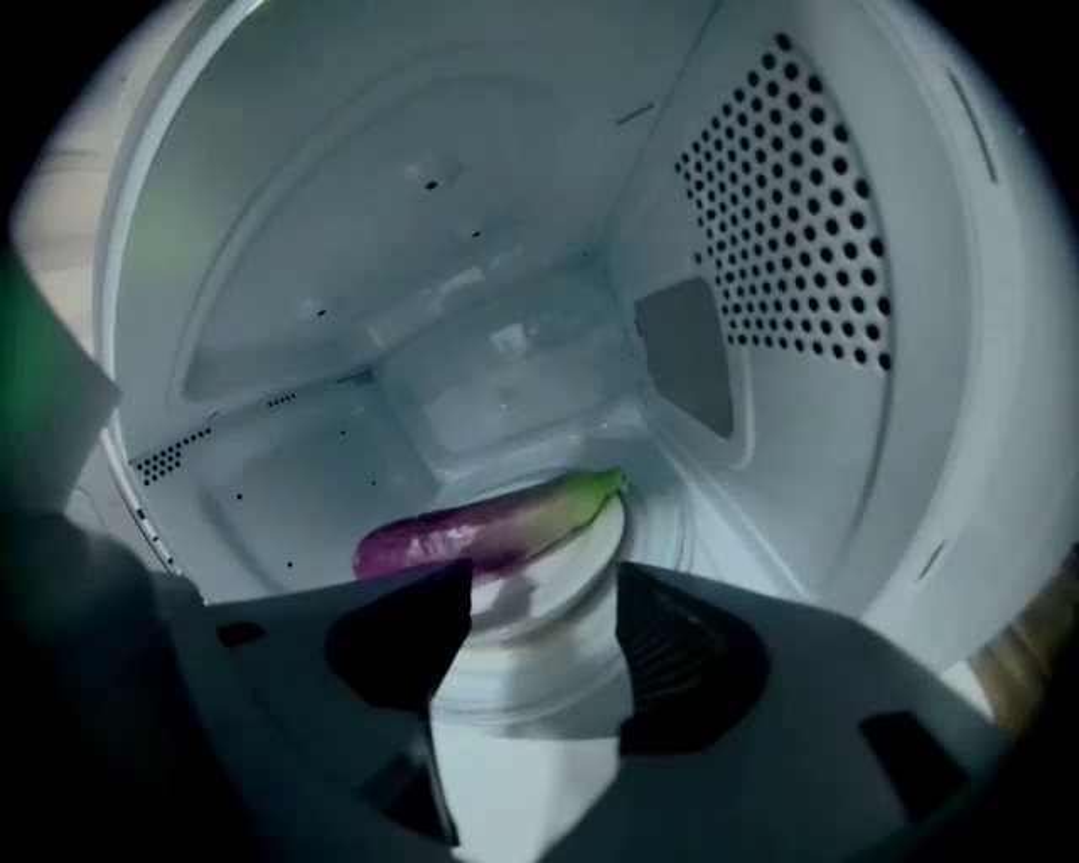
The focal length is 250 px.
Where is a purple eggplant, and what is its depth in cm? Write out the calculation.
Pixel: (481, 530)
Opposite edges: (481, 500), (501, 572)
Size in the image = √((501 − 481)² + (572 − 500)²) = 75 px
Physical size ≈ 3.9 cm
Distance = focal length × physical size / size in the image = 250 × 3.9 / 75 = 13.0 cm
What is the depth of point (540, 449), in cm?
26.7
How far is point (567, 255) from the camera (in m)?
0.193
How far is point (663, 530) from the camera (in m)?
0.129
